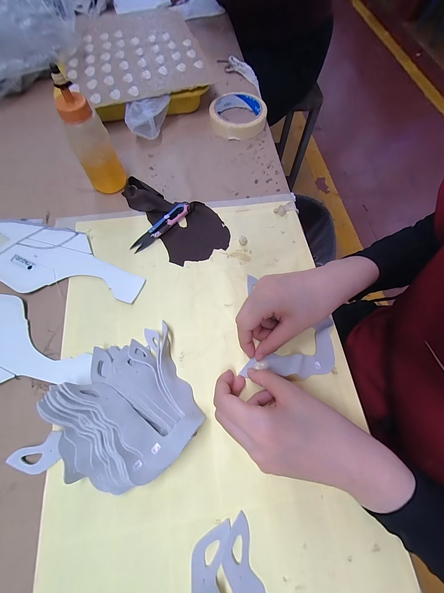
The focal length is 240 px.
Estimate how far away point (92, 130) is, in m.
0.279
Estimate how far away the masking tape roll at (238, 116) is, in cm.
41.9
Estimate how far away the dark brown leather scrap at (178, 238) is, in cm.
33.3
